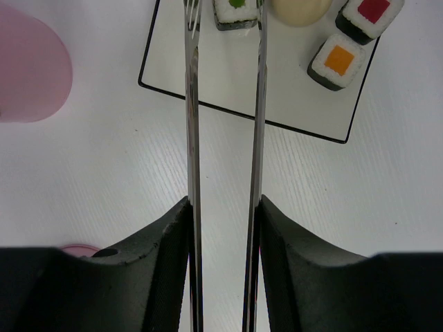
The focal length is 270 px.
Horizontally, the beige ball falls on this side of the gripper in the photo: right
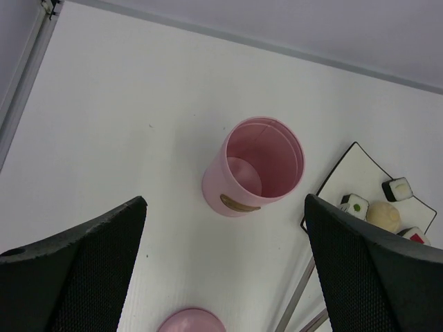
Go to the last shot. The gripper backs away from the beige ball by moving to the left.
